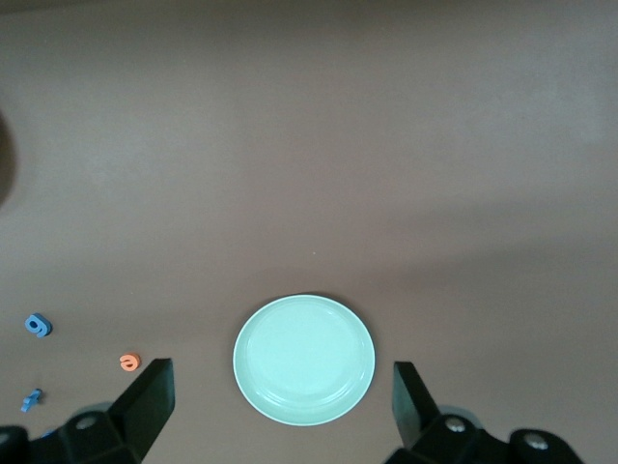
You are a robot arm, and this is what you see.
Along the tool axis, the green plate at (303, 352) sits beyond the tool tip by 36.3 cm.
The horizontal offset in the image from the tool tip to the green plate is 0.3 cm right.
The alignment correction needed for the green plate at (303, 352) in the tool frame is 0.3 cm right and 15.6 cm down.
